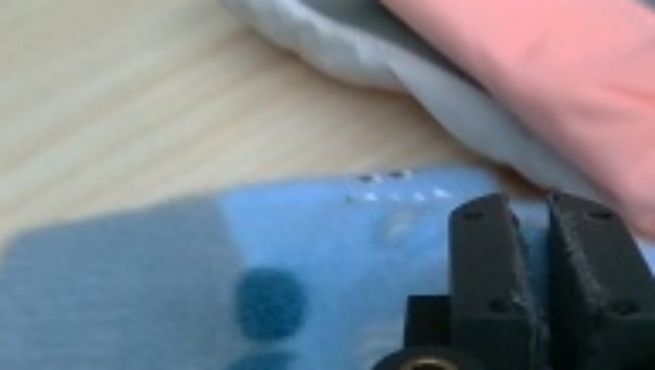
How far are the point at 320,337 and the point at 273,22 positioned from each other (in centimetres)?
8.1

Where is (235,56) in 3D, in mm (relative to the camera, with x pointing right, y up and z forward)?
(-23, 35, 208)

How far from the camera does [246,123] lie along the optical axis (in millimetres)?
194

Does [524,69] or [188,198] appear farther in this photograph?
[188,198]

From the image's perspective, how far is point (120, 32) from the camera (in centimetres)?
21.9

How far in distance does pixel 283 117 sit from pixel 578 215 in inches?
4.16

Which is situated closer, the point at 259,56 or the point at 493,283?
the point at 493,283

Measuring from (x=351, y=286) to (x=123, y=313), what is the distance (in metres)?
0.048

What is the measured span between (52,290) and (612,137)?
0.120 m

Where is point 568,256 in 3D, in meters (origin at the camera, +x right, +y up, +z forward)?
(0.030, -0.009, 0.088)

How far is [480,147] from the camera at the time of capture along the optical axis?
0.162 m

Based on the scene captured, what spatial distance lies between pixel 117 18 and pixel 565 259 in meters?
0.168

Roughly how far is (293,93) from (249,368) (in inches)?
3.22

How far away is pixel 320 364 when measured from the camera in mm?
134

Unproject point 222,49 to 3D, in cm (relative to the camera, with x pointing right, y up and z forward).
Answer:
(-2.7, 3.7, 20.9)

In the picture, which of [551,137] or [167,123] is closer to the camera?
[551,137]

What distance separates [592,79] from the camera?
5.17 inches

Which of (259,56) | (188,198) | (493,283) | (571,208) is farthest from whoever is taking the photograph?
(259,56)

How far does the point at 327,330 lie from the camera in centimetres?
13.8

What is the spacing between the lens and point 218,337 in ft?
0.479

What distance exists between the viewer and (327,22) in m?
0.173

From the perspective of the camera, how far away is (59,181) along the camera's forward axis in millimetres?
194

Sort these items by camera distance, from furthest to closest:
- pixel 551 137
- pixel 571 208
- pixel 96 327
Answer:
pixel 96 327
pixel 551 137
pixel 571 208
